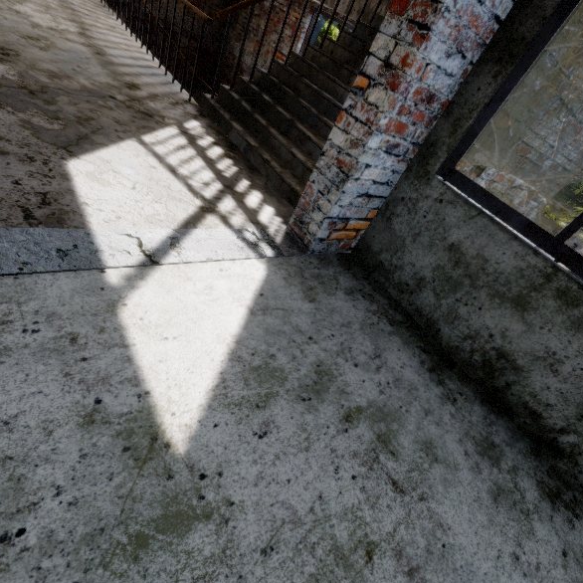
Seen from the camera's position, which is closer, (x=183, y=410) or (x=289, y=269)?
(x=183, y=410)

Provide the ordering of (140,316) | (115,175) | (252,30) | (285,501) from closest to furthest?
(285,501), (140,316), (115,175), (252,30)

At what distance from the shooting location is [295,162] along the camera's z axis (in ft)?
9.91

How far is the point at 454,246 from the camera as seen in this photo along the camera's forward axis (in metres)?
2.06

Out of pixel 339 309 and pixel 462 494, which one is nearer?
pixel 462 494

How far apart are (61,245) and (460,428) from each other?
220 cm

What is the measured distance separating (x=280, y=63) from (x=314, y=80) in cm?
49

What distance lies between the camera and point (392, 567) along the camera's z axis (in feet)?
3.50

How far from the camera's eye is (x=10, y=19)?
3.34 metres

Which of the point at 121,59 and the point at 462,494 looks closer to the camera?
the point at 462,494

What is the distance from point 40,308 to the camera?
1.22m

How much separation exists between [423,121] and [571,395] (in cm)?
175

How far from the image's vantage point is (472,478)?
149 cm

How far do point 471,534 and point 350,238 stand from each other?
1.89 metres

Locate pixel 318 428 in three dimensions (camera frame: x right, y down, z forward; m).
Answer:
(0.12, 0.59, 1.34)

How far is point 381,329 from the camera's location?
2.06m

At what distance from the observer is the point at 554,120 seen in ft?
9.80

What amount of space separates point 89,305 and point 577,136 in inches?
193

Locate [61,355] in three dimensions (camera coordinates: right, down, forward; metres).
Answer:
(-0.83, 0.23, 1.13)

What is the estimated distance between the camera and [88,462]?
93 centimetres

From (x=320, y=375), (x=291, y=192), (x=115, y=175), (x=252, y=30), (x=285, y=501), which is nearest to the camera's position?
(x=285, y=501)

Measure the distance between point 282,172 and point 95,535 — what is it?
108 inches

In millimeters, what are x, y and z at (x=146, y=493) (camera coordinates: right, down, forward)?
(-439, 614, 936)
